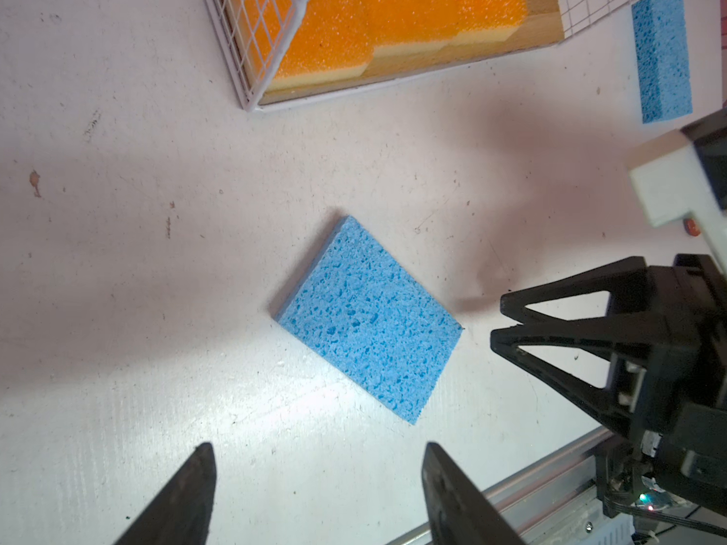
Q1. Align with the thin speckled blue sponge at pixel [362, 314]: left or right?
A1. For the thin speckled blue sponge at pixel [362, 314], it's right.

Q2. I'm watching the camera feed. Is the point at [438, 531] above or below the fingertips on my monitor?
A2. In the picture, the point at [438, 531] is below the fingertips.

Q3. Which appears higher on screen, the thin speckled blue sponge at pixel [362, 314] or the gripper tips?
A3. The thin speckled blue sponge at pixel [362, 314] is higher in the image.

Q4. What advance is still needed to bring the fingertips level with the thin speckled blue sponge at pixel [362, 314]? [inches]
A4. The thin speckled blue sponge at pixel [362, 314]: 4.3 in.

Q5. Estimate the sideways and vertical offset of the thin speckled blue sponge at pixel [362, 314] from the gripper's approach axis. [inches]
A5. The sideways and vertical offset from the gripper's axis to the thin speckled blue sponge at pixel [362, 314] is 1.1 in right and 0.9 in down.

